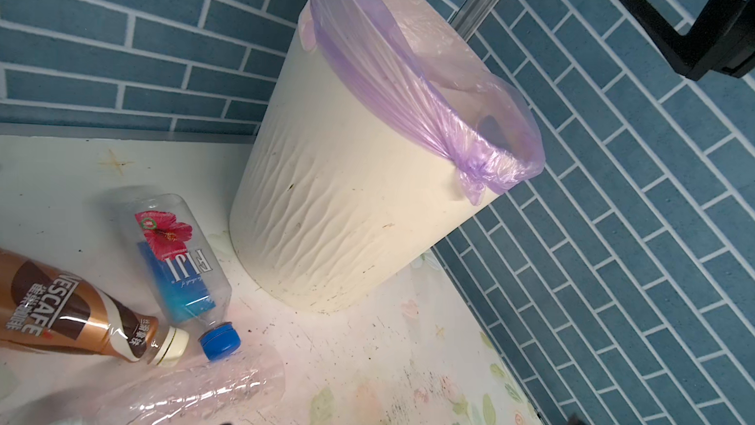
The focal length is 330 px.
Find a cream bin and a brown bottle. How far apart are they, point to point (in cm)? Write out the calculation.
Cream bin: pixel (347, 208), depth ≈ 29.3 cm
Brown bottle: pixel (37, 305), depth ≈ 23.1 cm
Offset across the image ≈ 21.9 cm
Depth offset = 29.3 - 23.1 = 6.2 cm
Straight-line distance = √(offset across the image² + depth offset²) = √(21.9² + 6.2²) = 22.8 cm
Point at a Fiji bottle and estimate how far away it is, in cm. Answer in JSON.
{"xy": [179, 264], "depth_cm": 30.6}
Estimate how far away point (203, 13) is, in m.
0.365
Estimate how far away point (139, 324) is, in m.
0.278
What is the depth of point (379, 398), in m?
0.431
